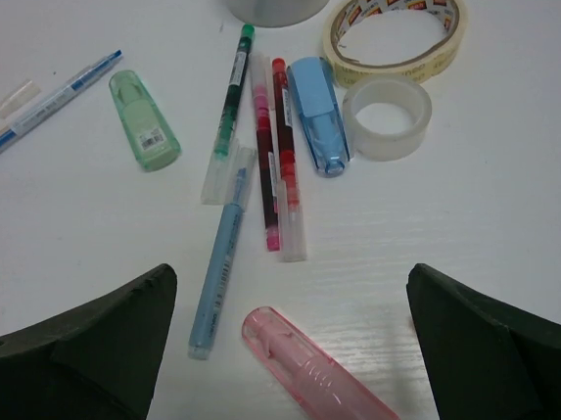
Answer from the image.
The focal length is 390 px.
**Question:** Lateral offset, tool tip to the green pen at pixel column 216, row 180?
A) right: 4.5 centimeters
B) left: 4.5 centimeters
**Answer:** B)

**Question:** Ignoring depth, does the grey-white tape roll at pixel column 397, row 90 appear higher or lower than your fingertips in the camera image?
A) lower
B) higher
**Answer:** B)

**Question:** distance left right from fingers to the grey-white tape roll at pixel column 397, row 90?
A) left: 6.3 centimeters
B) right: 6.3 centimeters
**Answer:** B)

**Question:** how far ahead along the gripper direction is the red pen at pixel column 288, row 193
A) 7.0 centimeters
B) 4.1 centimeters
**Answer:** A)

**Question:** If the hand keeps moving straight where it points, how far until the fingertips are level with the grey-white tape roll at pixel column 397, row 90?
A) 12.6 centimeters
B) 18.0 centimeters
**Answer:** A)

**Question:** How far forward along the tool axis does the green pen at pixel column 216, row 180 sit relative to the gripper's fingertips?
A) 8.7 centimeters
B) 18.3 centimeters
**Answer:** A)

